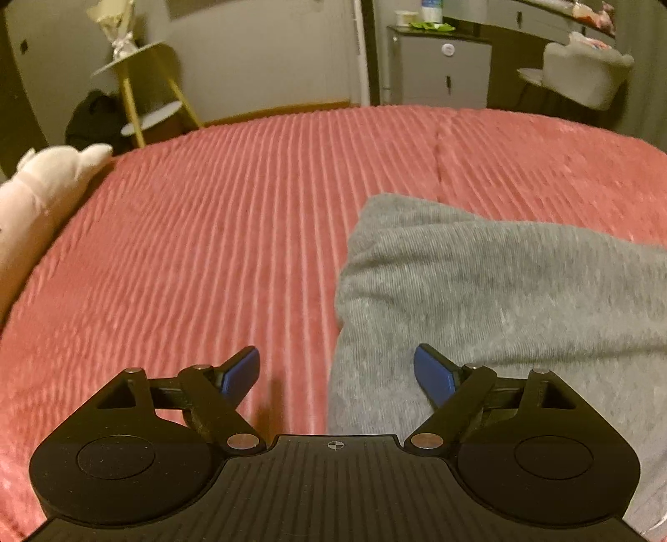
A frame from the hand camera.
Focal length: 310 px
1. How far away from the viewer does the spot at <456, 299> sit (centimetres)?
It's 15.2 cm away.
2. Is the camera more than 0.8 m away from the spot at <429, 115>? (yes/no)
no
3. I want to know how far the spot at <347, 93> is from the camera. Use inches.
That's 56.4 in.
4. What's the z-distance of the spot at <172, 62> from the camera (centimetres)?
It's roughly 122.6 cm from the lens.
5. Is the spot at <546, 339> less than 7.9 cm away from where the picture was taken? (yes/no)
no
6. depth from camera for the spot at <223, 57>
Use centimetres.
Close to 125.6 cm.
